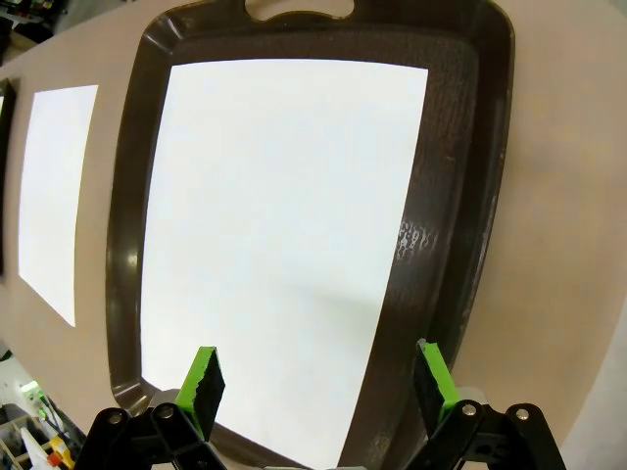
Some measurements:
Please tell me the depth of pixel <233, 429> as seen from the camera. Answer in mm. The camera is 274 millimetres from pixel <233, 429>.
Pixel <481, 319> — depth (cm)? Pixel <481, 319> sits about 18.8 centimetres away.
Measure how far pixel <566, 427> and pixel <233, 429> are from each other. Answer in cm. The distance is about 25.8 centimetres.
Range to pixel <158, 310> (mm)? Close to 287 millimetres.
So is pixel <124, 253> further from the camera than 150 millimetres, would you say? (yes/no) Yes.
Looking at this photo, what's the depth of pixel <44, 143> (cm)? Estimated at 36.9 centimetres.
